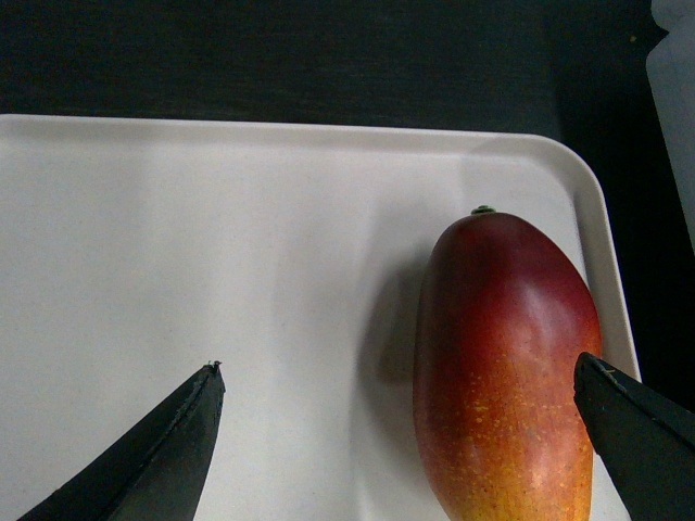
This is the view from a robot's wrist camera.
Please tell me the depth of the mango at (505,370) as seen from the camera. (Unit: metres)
around 0.128 metres
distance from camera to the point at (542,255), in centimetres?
around 14.7 centimetres
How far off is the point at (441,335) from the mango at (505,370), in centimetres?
around 2.2 centimetres
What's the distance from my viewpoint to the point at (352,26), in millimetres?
around 236 millimetres
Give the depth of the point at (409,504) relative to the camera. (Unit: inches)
around 6.6 inches
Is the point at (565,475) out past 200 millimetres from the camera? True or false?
false
